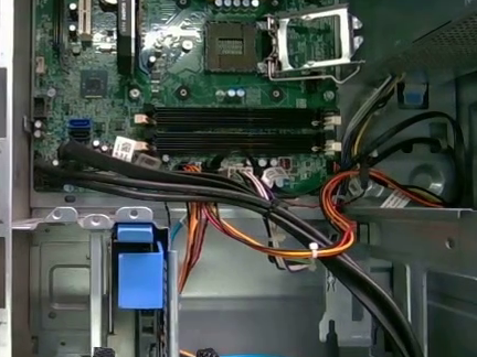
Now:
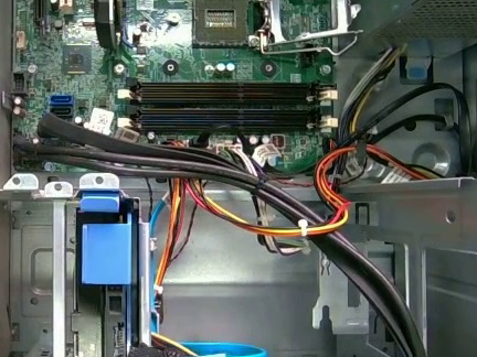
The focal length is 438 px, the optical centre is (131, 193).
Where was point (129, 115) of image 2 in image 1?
[145, 138]
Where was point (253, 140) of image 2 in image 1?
[262, 162]
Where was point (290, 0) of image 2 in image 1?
[296, 29]
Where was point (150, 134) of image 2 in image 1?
[165, 157]
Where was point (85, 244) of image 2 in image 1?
[121, 272]
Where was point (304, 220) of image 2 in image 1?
[314, 243]
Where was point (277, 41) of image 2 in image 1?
[284, 68]
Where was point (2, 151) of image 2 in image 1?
[22, 173]
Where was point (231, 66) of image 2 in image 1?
[241, 92]
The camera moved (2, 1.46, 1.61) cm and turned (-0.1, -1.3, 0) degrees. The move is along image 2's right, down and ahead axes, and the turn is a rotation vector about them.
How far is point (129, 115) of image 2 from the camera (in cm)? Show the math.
In image 1: (145, 138)
Lens distortion: small
With the camera's turn undone = (145, 138) rotated by (0.1, 1.3, 0) degrees = (155, 137)
Disparity in x = 155 - 129 = 26 px
Pixels from centre = 155 - 131 = 24 px
Depth = (focal length · move right - pixels from centre · move ahead) / disparity = (438 · 2 - 24 · 1.61) / 26 = (876 - 38.64) / 26 = 837.36 / 26 = 32.2 cm
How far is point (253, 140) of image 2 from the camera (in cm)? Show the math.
In image 1: (262, 162)
Lens distortion: small
With the camera's turn undone = (262, 162) rotated by (0.1, 1.3, 0) degrees = (273, 161)
Disparity in y = 161 - 140 = 21 px
Pixels from centre = 161 - 193 = -32 px
Depth = (focal length · move down - pixels from centre · move ahead) / disparity = (438 · 1.46 - (-32) · 1.61) / 21 = (639.48 - (-51.52)) / 21 = 691 / 21 = 32.9 cm
